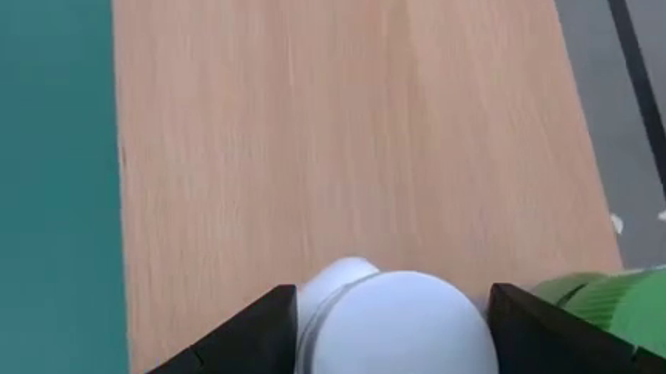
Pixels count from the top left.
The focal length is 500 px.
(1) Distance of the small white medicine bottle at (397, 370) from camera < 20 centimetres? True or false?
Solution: true
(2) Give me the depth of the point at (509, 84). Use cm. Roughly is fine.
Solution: 22 centimetres
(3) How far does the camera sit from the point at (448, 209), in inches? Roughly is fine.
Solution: 8 inches
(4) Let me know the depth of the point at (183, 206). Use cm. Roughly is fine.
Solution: 18 centimetres
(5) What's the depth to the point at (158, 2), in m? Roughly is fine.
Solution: 0.20 metres
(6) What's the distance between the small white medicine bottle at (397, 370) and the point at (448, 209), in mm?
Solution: 116 millimetres
